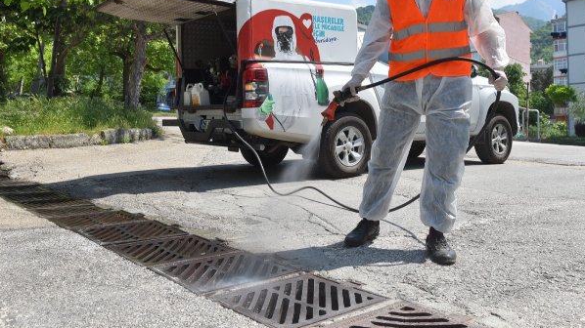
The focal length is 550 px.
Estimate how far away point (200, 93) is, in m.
6.977
